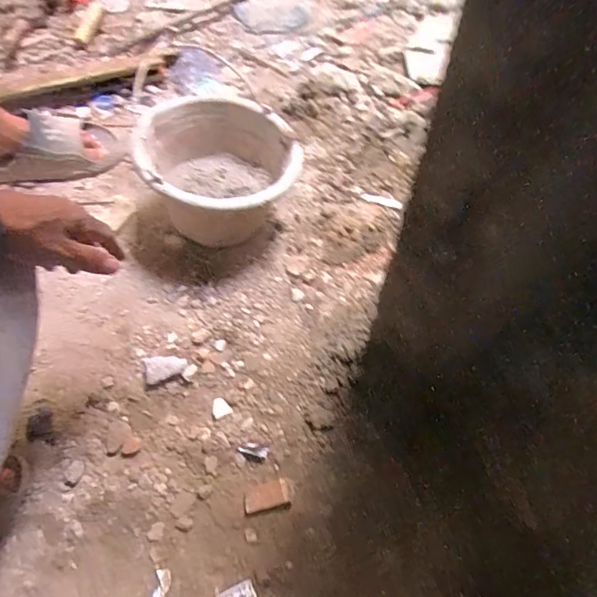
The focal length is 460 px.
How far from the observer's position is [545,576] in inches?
20.59

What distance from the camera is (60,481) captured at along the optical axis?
59.8 centimetres

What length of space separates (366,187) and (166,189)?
0.387 metres

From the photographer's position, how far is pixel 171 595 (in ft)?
1.737

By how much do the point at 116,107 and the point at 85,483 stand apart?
805mm

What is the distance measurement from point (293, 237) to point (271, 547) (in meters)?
0.481

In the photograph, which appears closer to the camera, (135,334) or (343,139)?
(135,334)

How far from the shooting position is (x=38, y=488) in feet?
1.950

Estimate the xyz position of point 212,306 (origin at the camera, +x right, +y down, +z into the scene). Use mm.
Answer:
(-136, 12, 729)

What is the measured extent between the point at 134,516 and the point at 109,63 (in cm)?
98.7

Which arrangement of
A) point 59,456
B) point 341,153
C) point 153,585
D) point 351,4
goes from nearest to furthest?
point 153,585 < point 59,456 < point 341,153 < point 351,4

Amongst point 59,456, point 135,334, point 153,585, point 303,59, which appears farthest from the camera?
point 303,59

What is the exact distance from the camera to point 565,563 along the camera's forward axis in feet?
1.716

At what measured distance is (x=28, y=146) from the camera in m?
0.835

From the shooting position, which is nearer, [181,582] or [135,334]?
[181,582]

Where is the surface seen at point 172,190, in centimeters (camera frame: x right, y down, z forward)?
(-17.3, -14.9, 63.5)

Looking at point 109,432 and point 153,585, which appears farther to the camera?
point 109,432

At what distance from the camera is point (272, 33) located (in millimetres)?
1173

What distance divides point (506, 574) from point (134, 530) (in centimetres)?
44.4

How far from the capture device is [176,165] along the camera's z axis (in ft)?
2.671

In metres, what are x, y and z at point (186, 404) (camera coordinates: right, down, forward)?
(-0.157, 0.149, 0.647)

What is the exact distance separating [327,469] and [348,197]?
480 millimetres

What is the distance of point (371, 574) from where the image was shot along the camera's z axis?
1.778ft
